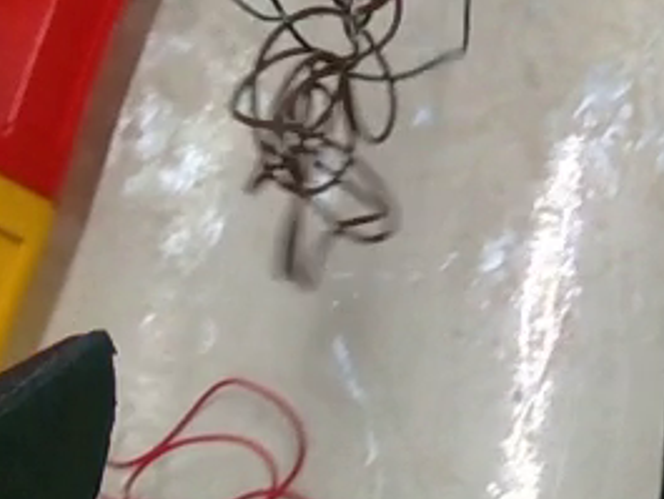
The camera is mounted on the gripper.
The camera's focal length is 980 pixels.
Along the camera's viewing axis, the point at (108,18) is 35.0 centimeters out.
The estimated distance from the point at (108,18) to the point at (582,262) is 19.4 centimeters.
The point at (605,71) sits 38.7 centimeters from the camera.
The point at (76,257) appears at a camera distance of 35.7 centimeters.
